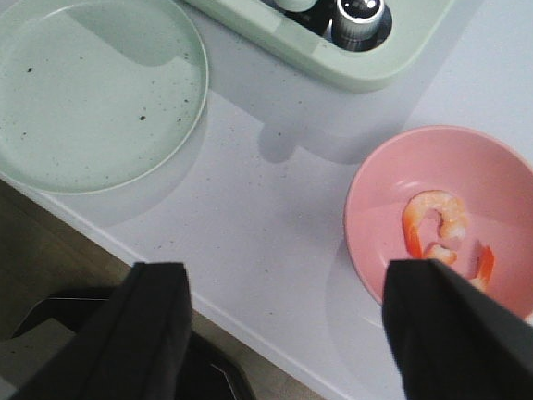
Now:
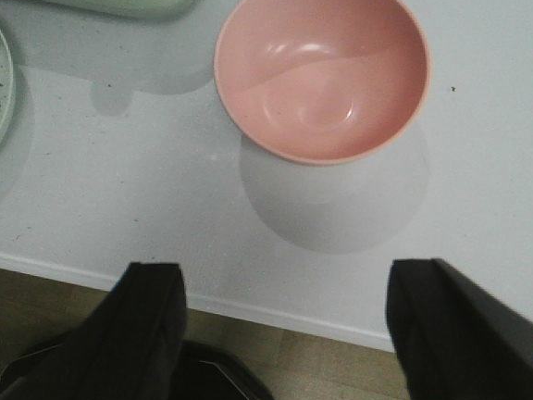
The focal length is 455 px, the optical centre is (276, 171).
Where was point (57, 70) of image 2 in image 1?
[237, 104]
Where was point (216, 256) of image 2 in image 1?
[328, 332]
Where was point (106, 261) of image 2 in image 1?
[229, 298]
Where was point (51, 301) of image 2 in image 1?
[96, 254]
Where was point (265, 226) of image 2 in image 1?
[382, 321]
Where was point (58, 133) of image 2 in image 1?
[221, 162]
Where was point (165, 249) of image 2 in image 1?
[283, 307]
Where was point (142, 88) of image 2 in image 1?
[307, 146]
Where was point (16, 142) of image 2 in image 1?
[183, 157]
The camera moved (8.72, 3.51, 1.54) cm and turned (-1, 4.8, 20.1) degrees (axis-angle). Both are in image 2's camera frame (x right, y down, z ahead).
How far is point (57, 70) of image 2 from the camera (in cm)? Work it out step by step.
Match in image 1: (237, 104)
Lens distortion: small
Without the rotation = (237, 104) rotated by (1, -4.8, -20.1) degrees = (176, 120)
Shift in x = 176 - 57 = 119 px
Pixels from centre = 176 - 276 = -100 px
Depth = (focal length * move right - pixels from centre * move ahead) / shift = (455 * 8.72 - (-100) * 1.54) / 119 = (3967.6 - (-154)) / 119 = 4121.6 / 119 = 34.6 cm
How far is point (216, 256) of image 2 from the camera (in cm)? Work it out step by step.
Match in image 1: (328, 332)
Lens distortion: small
Without the rotation = (328, 332) rotated by (1, -4.8, -20.1) degrees = (340, 301)
Shift in x = 340 - 216 = 124 px
Pixels from centre = 340 - 276 = 64 px
Depth = (focal length * move right - pixels from centre * move ahead) / shift = (455 * 8.72 - 64 * 1.54) / 124 = (3967.6 - 98.56) / 124 = 3869.04 / 124 = 31.2 cm
